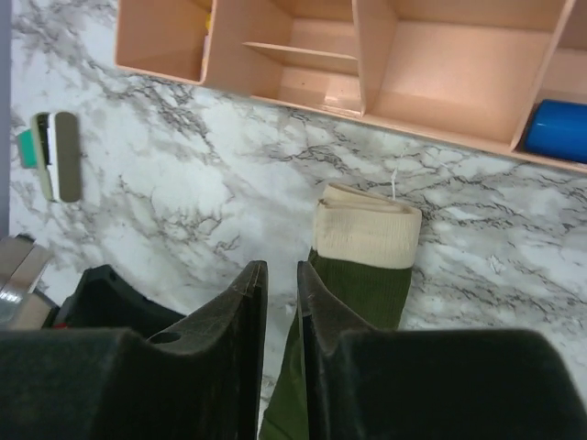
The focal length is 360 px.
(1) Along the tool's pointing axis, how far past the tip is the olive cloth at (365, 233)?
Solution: 2.4 inches
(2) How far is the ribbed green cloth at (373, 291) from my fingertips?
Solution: 4.4 inches
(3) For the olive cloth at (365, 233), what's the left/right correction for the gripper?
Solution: 2.0 inches to the right
